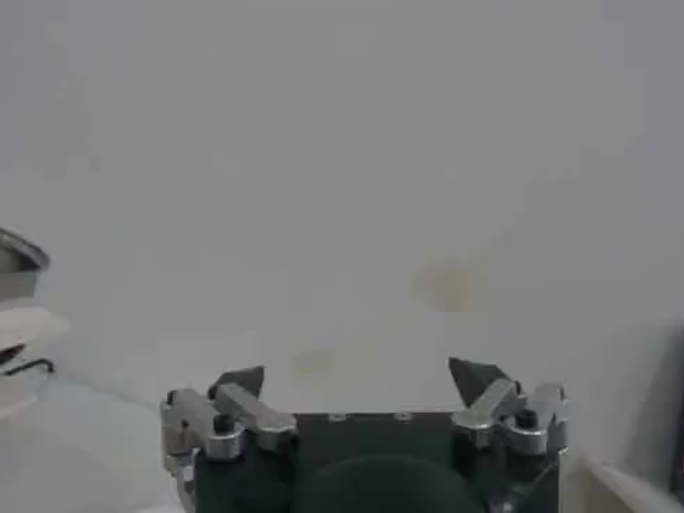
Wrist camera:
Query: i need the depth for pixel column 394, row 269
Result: 652 millimetres
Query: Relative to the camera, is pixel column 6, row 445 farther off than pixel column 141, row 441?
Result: nope
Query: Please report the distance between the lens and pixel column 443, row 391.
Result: 665 millimetres
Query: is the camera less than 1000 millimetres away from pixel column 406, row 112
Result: yep
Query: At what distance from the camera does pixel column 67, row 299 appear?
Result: 663 millimetres
